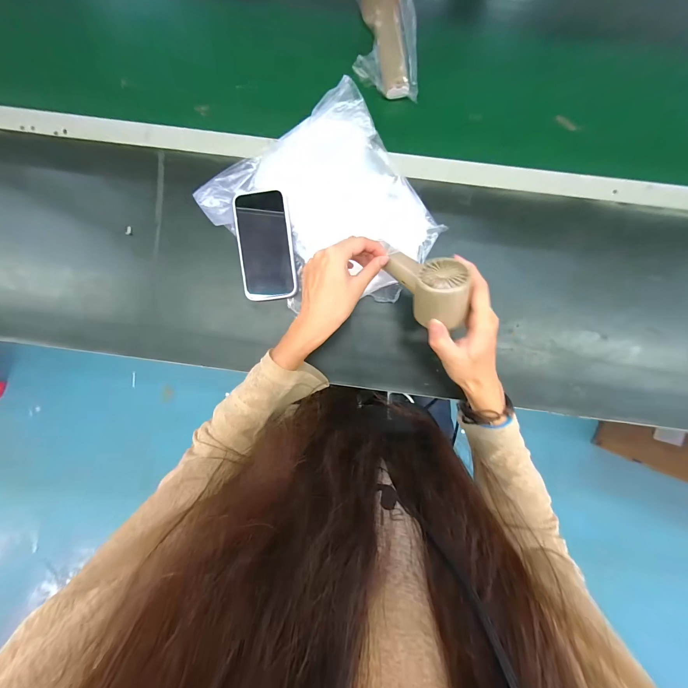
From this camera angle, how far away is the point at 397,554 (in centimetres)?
22.4

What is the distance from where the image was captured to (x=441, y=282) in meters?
0.30

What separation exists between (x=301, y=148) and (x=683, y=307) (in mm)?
575

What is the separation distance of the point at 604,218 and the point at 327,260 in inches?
15.45

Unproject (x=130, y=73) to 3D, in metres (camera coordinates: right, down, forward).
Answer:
(-0.485, -0.615, 0.678)

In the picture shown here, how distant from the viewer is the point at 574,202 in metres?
0.41

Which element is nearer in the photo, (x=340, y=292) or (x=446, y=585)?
(x=446, y=585)

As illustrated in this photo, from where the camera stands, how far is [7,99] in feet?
1.76

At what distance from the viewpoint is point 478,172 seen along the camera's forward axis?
430mm

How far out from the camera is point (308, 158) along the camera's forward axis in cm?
41.1

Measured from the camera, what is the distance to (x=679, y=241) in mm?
397

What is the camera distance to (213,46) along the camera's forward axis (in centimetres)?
72.6

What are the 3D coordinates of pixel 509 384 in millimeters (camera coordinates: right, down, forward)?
(242, 59, 434)

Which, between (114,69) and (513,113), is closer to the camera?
(114,69)

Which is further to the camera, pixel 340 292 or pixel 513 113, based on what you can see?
pixel 513 113

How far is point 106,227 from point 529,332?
647 mm

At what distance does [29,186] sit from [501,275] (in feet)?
2.38

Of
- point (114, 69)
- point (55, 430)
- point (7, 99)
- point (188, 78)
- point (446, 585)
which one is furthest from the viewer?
point (55, 430)

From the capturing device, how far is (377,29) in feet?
1.29

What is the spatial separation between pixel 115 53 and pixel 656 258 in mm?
1083

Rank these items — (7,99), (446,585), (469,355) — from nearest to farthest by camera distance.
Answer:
(446,585), (469,355), (7,99)

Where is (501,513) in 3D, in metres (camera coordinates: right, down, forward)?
(0.196, 0.210, 0.369)

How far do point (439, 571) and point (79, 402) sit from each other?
1.74 meters
